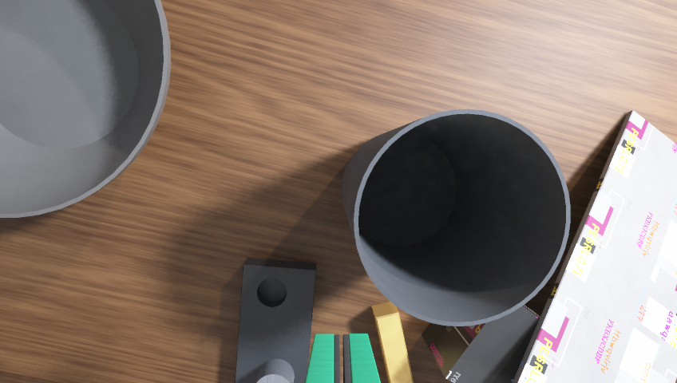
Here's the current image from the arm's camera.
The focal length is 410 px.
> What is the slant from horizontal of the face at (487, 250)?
89 deg
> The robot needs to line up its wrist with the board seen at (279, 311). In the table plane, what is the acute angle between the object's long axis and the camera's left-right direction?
85 deg
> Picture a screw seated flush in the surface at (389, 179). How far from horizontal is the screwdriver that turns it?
90 deg
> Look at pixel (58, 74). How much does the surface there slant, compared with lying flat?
0 deg
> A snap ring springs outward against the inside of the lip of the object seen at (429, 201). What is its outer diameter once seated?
7 cm
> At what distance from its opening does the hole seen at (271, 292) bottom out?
1 cm
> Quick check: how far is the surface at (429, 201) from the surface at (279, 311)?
10 cm
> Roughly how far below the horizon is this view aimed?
84 deg
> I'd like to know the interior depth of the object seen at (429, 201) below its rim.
10 cm
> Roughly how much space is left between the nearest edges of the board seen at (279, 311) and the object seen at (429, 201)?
3 cm
